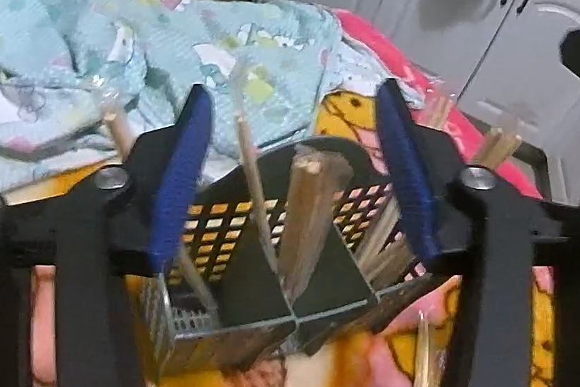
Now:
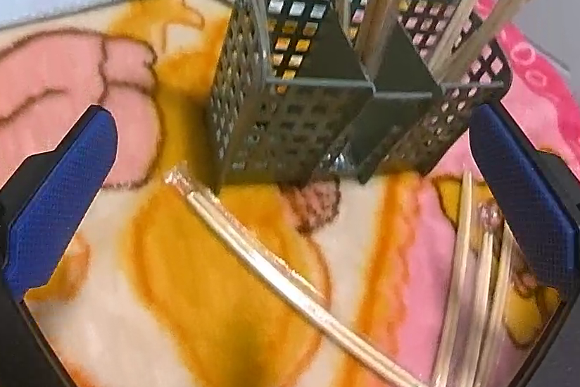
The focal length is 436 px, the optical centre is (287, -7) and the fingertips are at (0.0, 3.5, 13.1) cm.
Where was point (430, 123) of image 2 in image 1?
[370, 313]
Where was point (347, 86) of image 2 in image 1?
[267, 325]
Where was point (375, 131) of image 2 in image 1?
[312, 327]
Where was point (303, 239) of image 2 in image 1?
out of view
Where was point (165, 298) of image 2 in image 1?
out of view
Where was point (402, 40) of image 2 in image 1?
[335, 238]
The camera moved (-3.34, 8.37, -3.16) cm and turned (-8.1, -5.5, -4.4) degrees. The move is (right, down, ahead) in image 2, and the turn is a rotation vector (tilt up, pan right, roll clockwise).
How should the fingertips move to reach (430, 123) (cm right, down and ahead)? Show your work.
Match in image 1: (370, 313)
Lens distortion: too large to triangulate
Estimated depth ≈ 26.5 cm
Right of the camera ≈ 9.4 cm
Down from the camera ≈ 8.5 cm
Offset = (right, down, depth) − fingertips = (9.4, 8.5, 26.5) − (0.0, 3.5, 13.1) = (9.4, 5.0, 13.4) cm
Between the fingers? no
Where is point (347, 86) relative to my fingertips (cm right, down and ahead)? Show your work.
Match in image 1: (267, 325)
Lens distortion: too large to triangulate
Estimated depth ≈ 21.0 cm
Right of the camera ≈ 3.0 cm
Down from the camera ≈ 4.6 cm
Offset = (right, down, depth) − fingertips = (3.0, 4.6, 21.0) − (0.0, 3.5, 13.1) = (3.0, 1.1, 7.9) cm
Between the fingers? no
